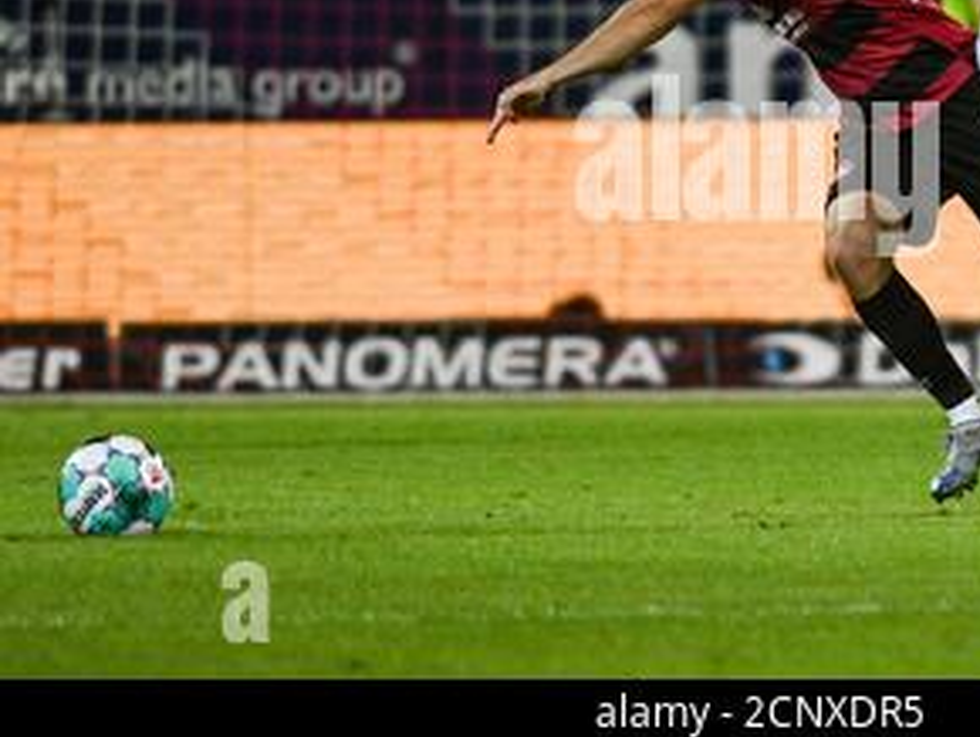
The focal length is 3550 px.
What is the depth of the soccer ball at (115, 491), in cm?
946.9
